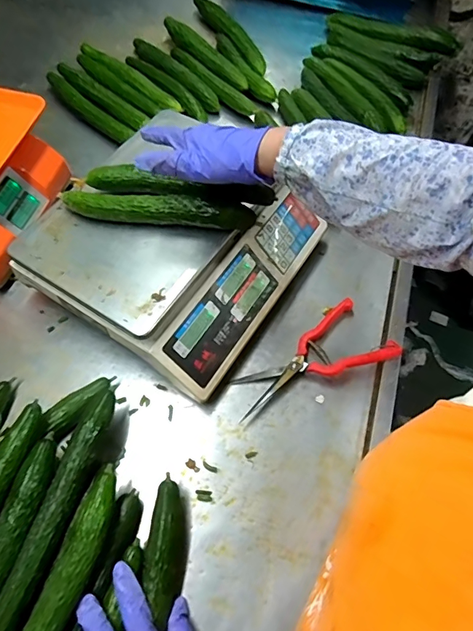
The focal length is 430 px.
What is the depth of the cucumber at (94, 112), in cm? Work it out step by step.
Opposite edges: (46, 75), (128, 139)
Real size parallel to the image plane ~ 19.2 cm
Apparent size = sqrt((128 - 46)**2 + (139 - 75)**2) = 104 px
Depth = focal length * real size / apparent size = 430 * 19.2 / 104 = 79.4 cm
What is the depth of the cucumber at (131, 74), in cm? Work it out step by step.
Opposite edges: (82, 44), (181, 111)
Real size parallel to the image plane ~ 23.0 cm
Apparent size = sqrt((181 - 82)**2 + (111 - 44)**2) = 120 px
Depth = focal length * real size / apparent size = 430 * 23.0 / 120 = 82.4 cm
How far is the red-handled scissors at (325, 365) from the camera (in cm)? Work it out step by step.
Opposite edges: (239, 420), (402, 351)
Real size parallel to the image plane ~ 23.3 cm
Apparent size = sqrt((402 - 239)**2 + (420 - 351)**2) = 177 px
Depth = focal length * real size / apparent size = 430 * 23.3 / 177 = 56.6 cm
